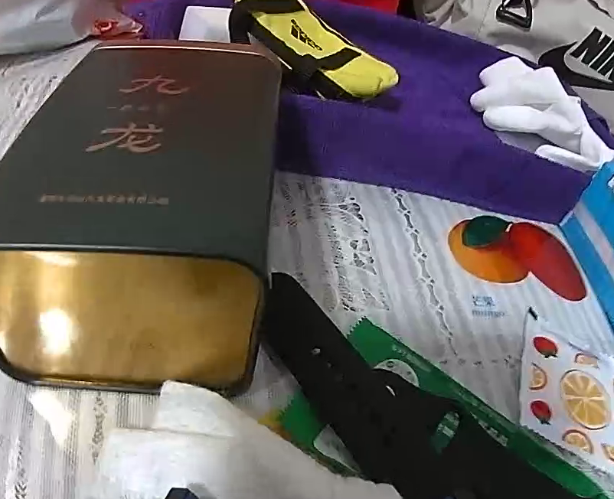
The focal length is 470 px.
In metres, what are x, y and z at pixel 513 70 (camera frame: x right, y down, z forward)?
(0.145, -0.140, 0.307)

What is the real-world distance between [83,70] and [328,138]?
0.111m

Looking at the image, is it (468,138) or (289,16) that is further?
(289,16)

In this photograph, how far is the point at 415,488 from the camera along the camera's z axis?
0.115 metres

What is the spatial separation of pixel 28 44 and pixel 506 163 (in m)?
0.326

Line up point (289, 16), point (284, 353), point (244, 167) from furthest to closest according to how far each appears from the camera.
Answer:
point (289, 16) → point (284, 353) → point (244, 167)

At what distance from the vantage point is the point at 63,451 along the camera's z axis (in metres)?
0.114

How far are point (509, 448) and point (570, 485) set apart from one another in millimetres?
28

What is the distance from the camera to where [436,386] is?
14.9cm

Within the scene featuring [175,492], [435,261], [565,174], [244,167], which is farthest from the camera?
[565,174]

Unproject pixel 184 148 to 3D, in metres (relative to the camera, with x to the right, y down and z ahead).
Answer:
(-0.031, -0.027, 0.117)

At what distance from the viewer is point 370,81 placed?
0.243 meters

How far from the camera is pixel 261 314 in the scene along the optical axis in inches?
4.34

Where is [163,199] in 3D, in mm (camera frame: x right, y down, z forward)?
(-32, -12, 102)

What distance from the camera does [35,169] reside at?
0.105m

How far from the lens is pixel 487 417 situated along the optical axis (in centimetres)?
13.8

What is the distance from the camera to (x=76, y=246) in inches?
3.55

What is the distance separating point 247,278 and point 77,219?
0.040 meters

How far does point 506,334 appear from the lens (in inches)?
7.11

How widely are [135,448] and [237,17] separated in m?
0.208

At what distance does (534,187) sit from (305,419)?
7.05 inches

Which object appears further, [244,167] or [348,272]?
[348,272]

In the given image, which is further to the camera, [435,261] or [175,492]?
[435,261]
